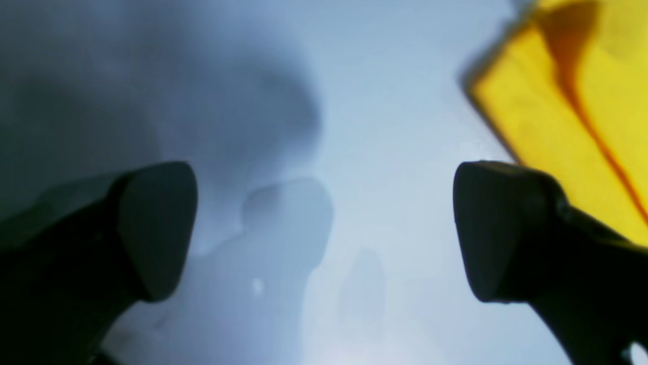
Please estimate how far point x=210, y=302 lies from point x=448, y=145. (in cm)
16 cm
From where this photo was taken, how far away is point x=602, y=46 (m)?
0.30 m
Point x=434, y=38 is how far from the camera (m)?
0.22 m
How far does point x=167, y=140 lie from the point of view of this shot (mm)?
150 mm
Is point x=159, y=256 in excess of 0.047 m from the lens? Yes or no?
yes
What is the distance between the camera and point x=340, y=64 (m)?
0.19 m
